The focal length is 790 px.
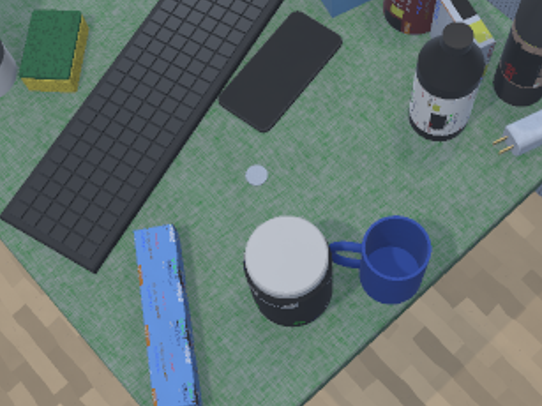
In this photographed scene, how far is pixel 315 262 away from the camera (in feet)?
2.387

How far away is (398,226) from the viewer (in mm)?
789

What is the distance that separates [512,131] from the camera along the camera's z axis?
2.822ft

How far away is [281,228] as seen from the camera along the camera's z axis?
74.3 cm

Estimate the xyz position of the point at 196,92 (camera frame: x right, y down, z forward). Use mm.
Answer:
(-85, -126, 923)

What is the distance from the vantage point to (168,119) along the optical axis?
35.92 inches

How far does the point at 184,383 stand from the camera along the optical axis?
0.770m

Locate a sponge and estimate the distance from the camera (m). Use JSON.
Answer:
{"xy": [53, 52], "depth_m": 0.936}

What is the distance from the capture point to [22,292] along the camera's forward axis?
1750 mm

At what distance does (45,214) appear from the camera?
0.879 metres
